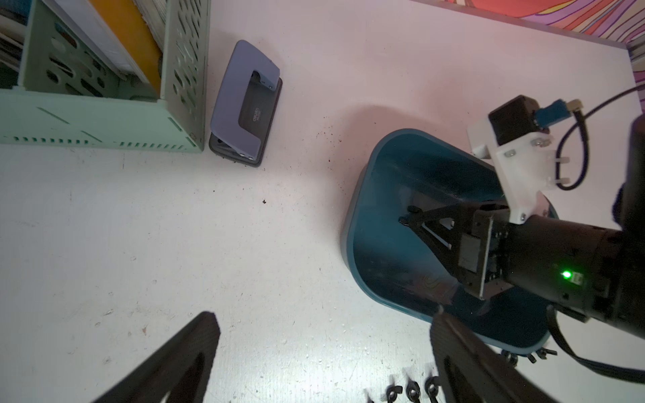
<question>Depth reading at pixel (345, 137), in cm?</question>
<answer>28.5 centimetres</answer>
<question>I'm trying to tell which is farther from the camera, pixel (113, 147) or pixel (439, 369).</question>
<answer>Pixel (113, 147)</answer>
<question>Range to pixel (121, 139), in cm?</question>
<answer>20.5 centimetres</answer>
<question>Which lies at the greater depth: pixel (490, 235) or pixel (372, 139)?</question>
<answer>Pixel (372, 139)</answer>
<question>Give me the depth of pixel (422, 295). Report lengths in cm.</question>
<answer>27.3 centimetres</answer>
